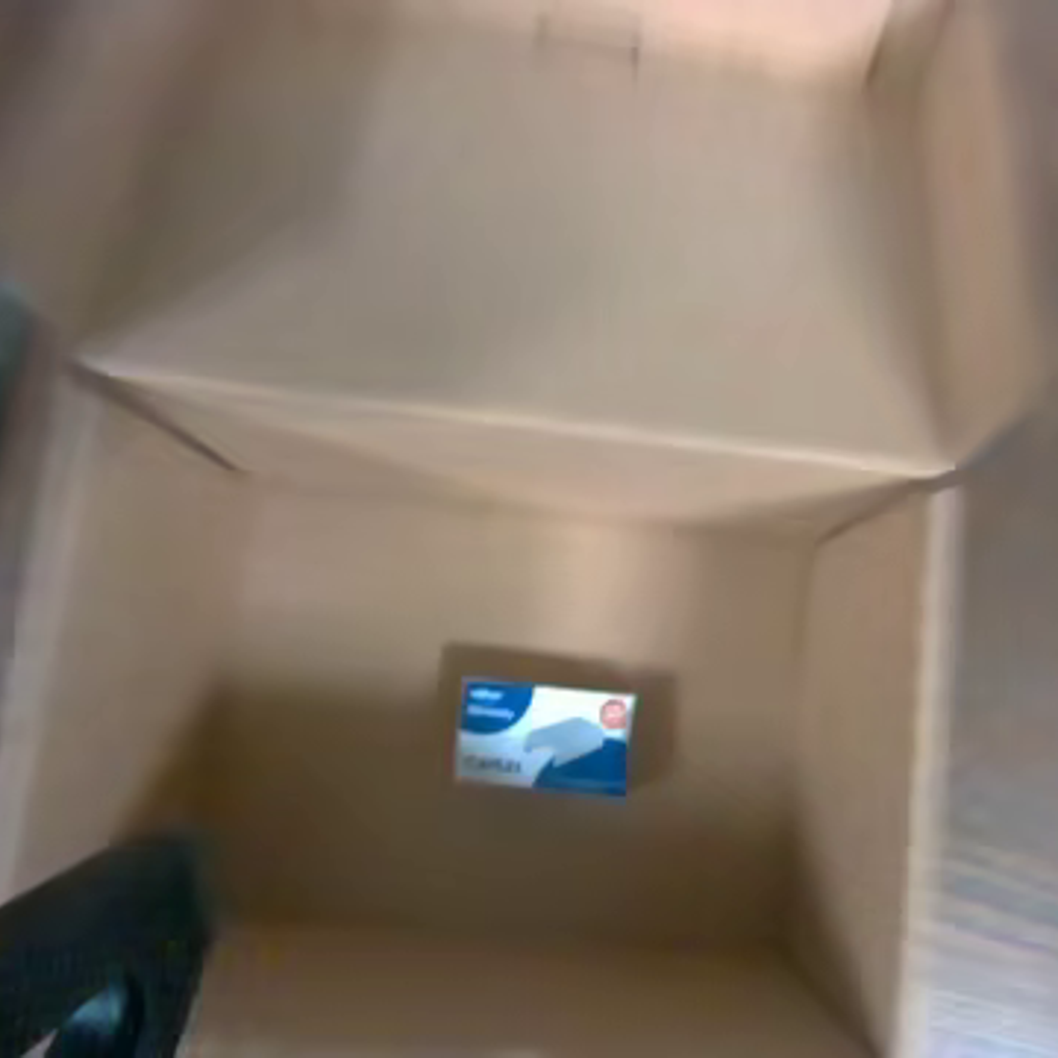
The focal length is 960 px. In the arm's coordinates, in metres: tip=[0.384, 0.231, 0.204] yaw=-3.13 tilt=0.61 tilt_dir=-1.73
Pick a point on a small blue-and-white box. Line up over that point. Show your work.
Small blue-and-white box: pixel (548, 733)
Spot straight below the gripper: (587, 748)
Offset right in the picture: about -0.012 m
Offset up in the picture: about 0.005 m
Picture right, in the arm's axes = (cos(yaw), sin(yaw)) = (cos(-3.13), sin(-3.13)) = (-1.000, -0.012)
Picture up, in the arm's axes = (-sin(yaw), cos(yaw)) = (0.012, -1.000)
Move = offset right * picture right + offset up * picture up = -0.012 * (-1.000, -0.012) + 0.005 * (0.012, -1.000) = (0.012, -0.005) m
Target = tip + move = (0.384, 0.231) + (0.012, -0.005) = (0.396, 0.226) m
Distance to move = sqrt(0.012^2 + (-0.005)^2) = 0.013 m
Lined up to begin with (within 0.02 m)? 0.013 < 0.02, so yes
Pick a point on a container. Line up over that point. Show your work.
Container: pixel (527, 351)
Spot straight below the gripper: (587, 748)
Offset right in the picture: about -0.019 m
Offset up in the picture: about 0.098 m
Picture right, in the arm's axes = (cos(yaw), sin(yaw)) = (cos(-3.13), sin(-3.13)) = (-1.000, -0.012)
Picture up, in the arm's axes = (-sin(yaw), cos(yaw)) = (0.012, -1.000)
Move = offset right * picture right + offset up * picture up = -0.019 * (-1.000, -0.012) + 0.098 * (0.012, -1.000) = (0.020, -0.098) m
Target = tip + move = (0.384, 0.231) + (0.020, -0.098) = (0.404, 0.133) m
Distance to move = sqrt(0.020^2 + (-0.098)^2) = 0.100 m
Lined up to begin with (within 0.02 m)? 0.100 >= 0.02, so no
